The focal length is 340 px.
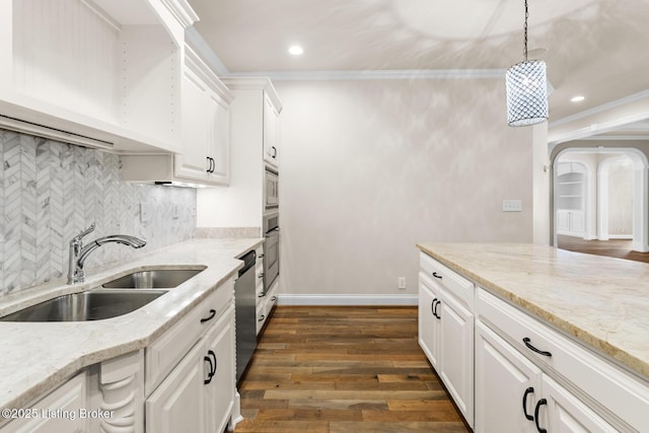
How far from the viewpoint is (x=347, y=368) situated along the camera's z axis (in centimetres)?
252

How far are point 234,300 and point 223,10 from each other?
7.24 ft

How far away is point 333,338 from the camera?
3.07 meters

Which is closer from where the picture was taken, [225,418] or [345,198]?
[225,418]

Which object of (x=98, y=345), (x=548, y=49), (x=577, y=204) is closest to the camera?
(x=98, y=345)

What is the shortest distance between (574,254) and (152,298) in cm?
231

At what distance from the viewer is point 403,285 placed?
396 centimetres

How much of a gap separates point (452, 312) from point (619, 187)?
475 inches

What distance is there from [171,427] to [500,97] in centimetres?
428

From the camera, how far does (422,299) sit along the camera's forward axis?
259cm

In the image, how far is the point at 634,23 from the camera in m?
2.84

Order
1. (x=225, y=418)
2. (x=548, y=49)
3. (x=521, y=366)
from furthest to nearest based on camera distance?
(x=548, y=49) → (x=225, y=418) → (x=521, y=366)

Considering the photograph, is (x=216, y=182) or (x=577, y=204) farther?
(x=577, y=204)

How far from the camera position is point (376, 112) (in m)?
3.92

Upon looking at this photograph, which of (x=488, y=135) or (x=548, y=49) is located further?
(x=488, y=135)

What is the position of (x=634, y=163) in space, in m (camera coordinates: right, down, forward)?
(7.44, -1.27, 8.20)

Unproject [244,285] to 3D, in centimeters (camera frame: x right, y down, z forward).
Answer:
(-54, 47, 233)

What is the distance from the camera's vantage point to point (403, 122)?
392cm

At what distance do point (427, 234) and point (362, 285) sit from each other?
3.13ft

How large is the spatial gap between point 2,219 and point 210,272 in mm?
808

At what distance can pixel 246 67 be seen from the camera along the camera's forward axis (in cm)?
376

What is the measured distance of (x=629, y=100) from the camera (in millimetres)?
4859

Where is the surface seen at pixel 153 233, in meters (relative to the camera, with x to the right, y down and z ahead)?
(-1.20, 0.12, 2.39)
